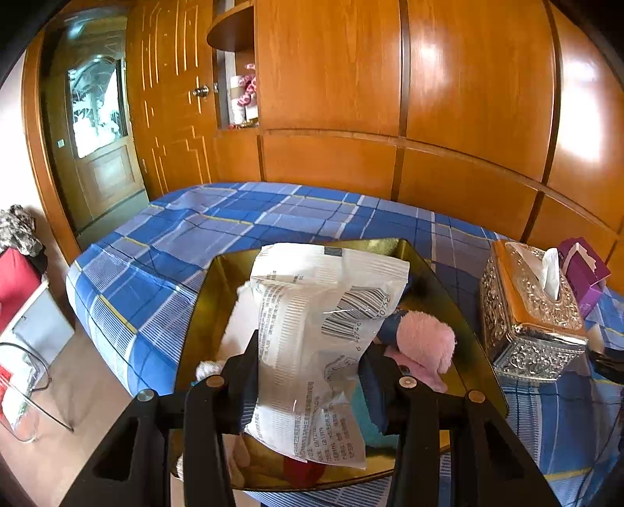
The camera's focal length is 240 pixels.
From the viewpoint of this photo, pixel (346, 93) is 17.4 inches away.
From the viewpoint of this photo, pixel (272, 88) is 19.4 inches away.
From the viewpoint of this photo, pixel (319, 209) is 20.1 inches away.
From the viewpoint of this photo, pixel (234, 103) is 33.8 inches away.
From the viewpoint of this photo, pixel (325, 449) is 3.5 inches away.
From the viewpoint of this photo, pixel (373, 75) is 15.3 inches away.
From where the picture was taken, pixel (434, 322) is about 7.6 inches away.
